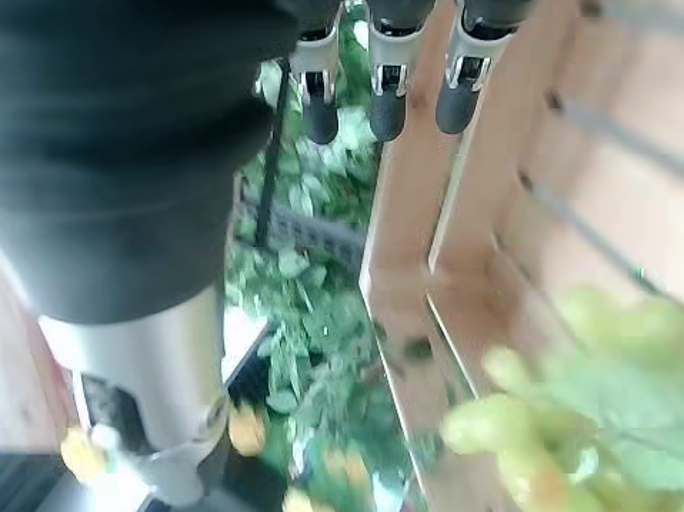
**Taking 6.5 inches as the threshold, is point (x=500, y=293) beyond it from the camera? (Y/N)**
Y

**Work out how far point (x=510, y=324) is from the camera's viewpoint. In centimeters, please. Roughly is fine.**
Maybe 31 centimeters.

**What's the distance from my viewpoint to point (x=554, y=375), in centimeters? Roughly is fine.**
15 centimeters, roughly.

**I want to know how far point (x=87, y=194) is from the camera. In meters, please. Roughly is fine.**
Point (x=87, y=194) sits about 0.05 meters away.

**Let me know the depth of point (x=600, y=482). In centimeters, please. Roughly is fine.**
Around 12 centimeters.

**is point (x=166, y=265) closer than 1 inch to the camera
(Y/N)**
N

